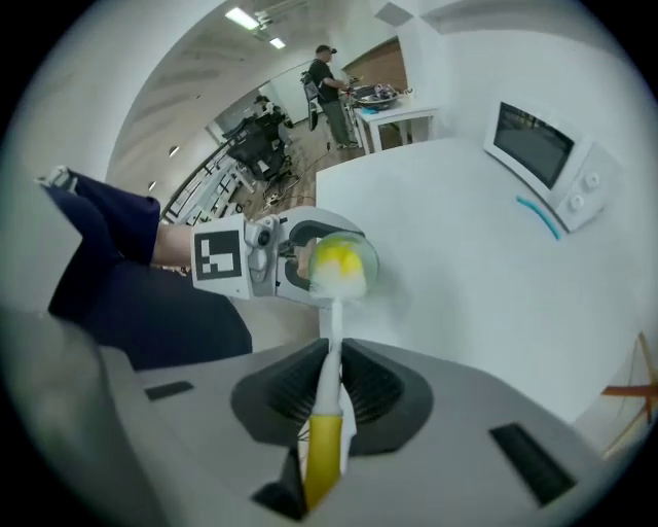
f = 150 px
**Question:** i need the depth for the spot at 478,240
Report lengths in metres. Number only.
**Answer:** 0.271

**Question:** Compare the depth of the spot at 413,275 and the spot at 332,177. Which is farther?
**Answer:** spot at 332,177

**Question:** Say the depth of the spot at 416,342. Report lengths in metres. Number only.
**Answer:** 0.236

**Question:** Report the point-to-point distance between the spot at 399,179 and the spot at 416,342. Report lengths in metres. Number only.
**Answer:** 0.452

